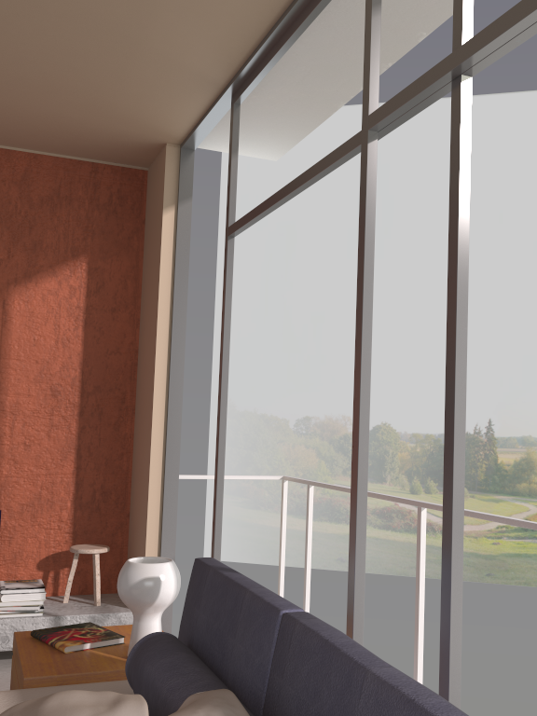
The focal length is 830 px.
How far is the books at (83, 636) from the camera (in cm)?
315.1
